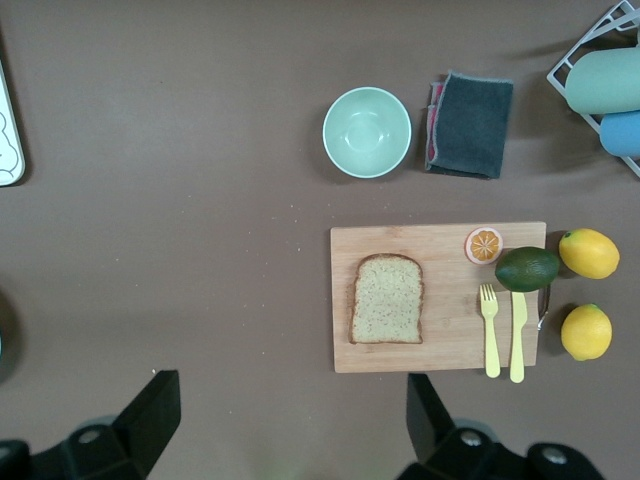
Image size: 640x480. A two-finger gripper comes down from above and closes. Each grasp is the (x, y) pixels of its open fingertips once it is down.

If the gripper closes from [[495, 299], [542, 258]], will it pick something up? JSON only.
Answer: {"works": false, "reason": "finger_hits_object"}

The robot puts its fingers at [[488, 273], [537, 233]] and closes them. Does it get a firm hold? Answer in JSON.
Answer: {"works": false, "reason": "slips"}

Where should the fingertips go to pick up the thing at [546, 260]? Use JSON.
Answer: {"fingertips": [[501, 289], [550, 248]]}

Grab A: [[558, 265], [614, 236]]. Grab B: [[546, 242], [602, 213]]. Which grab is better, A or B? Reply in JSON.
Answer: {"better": "A", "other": "slips"}

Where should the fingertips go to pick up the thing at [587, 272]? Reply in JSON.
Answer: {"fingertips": [[558, 264], [616, 241]]}

